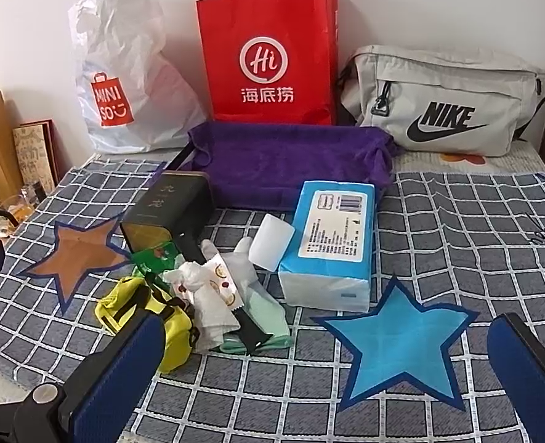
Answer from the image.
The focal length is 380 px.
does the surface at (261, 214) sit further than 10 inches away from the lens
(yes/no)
Yes.

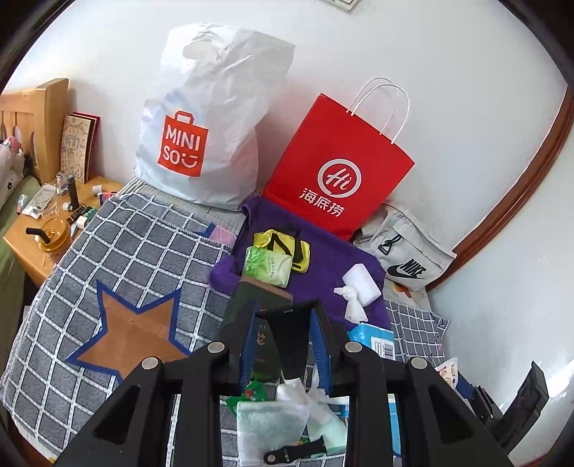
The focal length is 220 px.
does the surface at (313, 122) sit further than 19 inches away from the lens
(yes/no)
No.

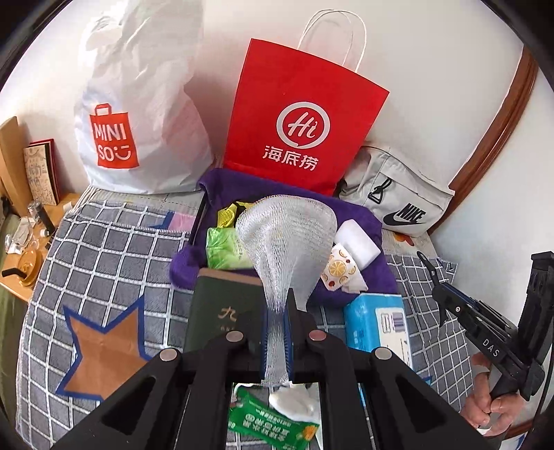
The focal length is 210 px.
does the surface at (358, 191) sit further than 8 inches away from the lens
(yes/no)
Yes.

